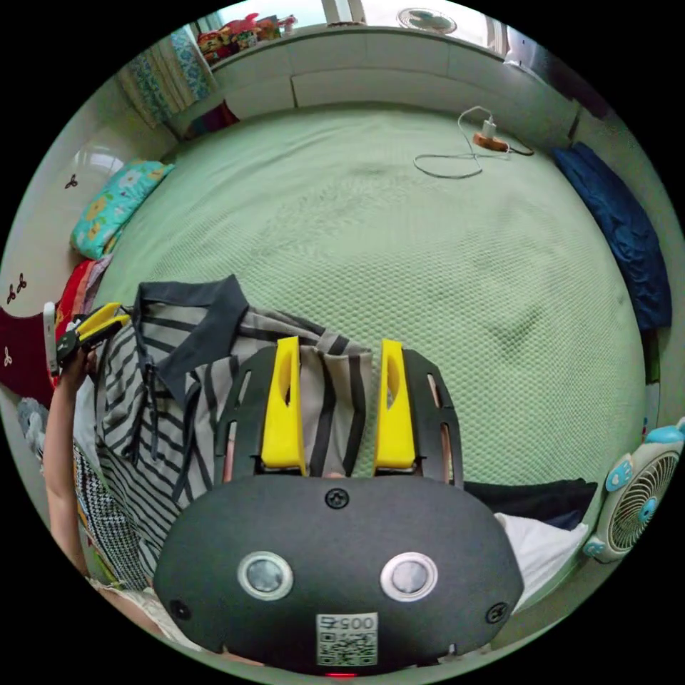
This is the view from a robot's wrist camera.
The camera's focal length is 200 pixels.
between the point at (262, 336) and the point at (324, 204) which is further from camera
The point at (324, 204)
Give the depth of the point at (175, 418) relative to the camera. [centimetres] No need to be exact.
21 cm
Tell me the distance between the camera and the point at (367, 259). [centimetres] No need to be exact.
25 cm
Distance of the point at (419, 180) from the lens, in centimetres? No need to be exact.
29 cm
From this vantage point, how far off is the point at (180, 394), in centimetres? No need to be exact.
20 cm
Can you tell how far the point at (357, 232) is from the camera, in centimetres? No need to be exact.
27 cm
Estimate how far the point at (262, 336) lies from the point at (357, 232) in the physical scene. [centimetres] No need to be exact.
20 cm
